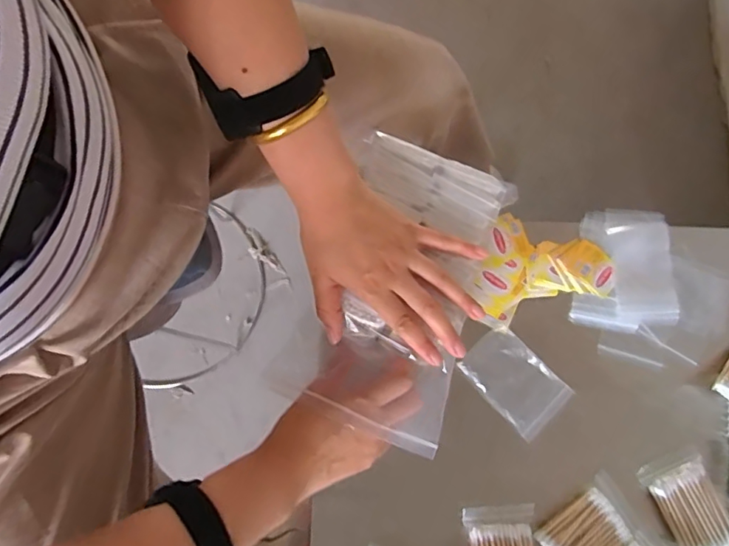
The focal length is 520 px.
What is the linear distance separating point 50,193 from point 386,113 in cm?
31.1

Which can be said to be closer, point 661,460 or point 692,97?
point 661,460

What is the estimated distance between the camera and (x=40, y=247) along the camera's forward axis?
31.0cm

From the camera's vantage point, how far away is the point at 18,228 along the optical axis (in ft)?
0.978

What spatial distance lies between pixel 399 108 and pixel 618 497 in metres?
0.426

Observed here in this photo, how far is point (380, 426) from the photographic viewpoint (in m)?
0.422

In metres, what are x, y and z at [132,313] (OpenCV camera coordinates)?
(-0.192, 0.034, 0.443)

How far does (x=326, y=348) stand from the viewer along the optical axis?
18.78 inches

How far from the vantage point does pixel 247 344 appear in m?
0.958

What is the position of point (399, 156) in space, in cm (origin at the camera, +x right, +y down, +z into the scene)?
(3.3, -10.7, 47.1)

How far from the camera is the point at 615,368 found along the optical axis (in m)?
0.492

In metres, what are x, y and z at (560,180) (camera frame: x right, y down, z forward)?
(0.431, -0.203, 1.102)

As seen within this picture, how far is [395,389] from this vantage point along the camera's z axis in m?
0.425

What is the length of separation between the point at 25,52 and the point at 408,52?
1.187 feet

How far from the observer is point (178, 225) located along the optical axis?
0.435 m

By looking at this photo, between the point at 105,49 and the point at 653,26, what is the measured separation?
1255 millimetres

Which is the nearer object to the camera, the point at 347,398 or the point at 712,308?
the point at 347,398

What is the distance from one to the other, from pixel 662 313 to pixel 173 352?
0.782m

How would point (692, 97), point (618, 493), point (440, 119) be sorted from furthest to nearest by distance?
1. point (692, 97)
2. point (440, 119)
3. point (618, 493)

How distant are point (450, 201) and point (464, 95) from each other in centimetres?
18.8

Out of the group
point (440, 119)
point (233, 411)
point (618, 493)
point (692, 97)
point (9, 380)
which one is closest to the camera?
point (9, 380)

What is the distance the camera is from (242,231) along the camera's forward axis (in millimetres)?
986

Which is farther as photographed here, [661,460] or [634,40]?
[634,40]
